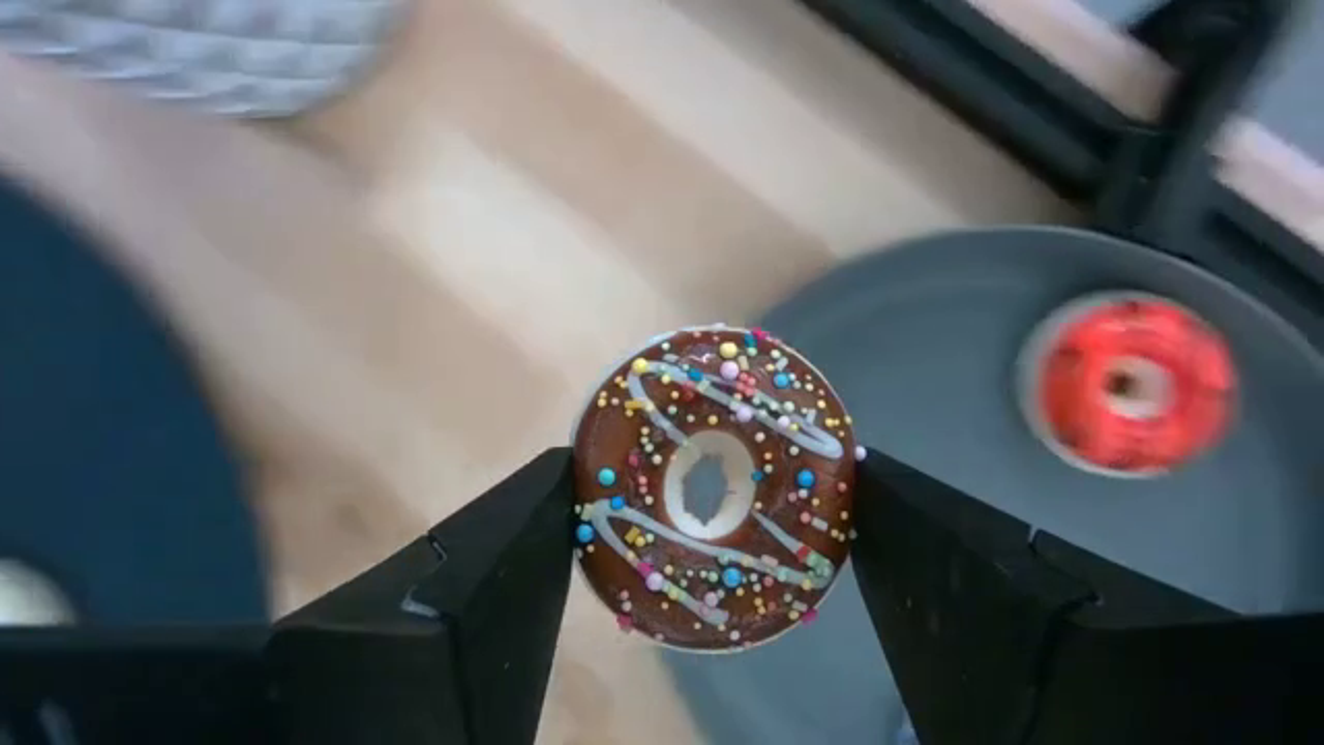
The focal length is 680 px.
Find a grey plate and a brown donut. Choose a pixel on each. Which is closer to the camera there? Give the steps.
Grey plate: pixel (913, 323), depth ≈ 20.1 cm
Brown donut: pixel (706, 586), depth ≈ 9.5 cm
Compare the depths: 9.5 < 20.1
Answer: brown donut
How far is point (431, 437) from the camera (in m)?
0.239
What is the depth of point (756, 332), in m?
0.104
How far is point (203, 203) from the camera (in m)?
0.249
